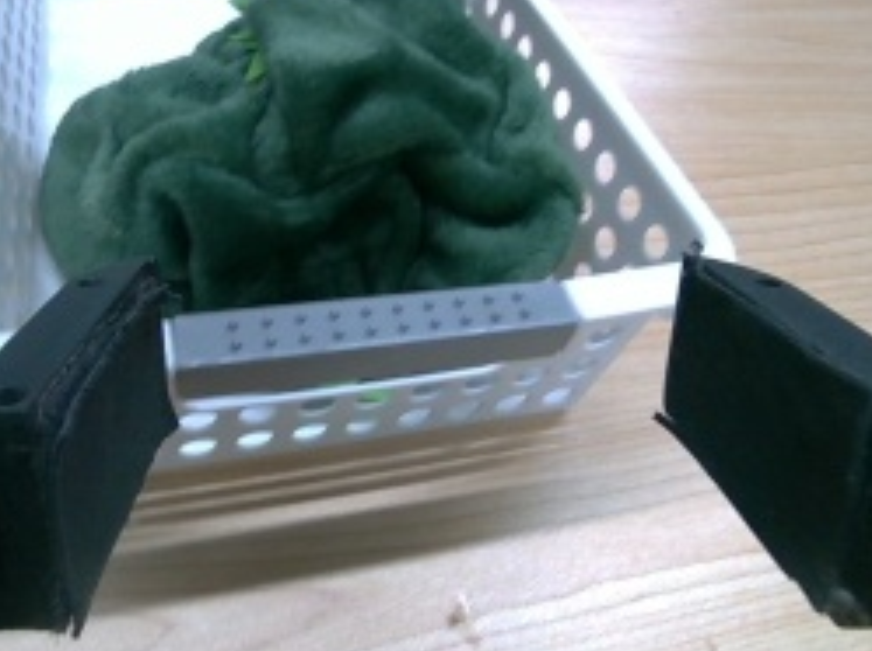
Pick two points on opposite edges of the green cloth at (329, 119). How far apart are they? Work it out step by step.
True span ≈ 15.4 cm
Opposite edges: (49, 147), (544, 98)
Span in pixels = √((544 − 49)² + (147 − 98)²) = 497 px
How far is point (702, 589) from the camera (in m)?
0.196
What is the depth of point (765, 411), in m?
0.081
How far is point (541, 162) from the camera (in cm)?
20.2
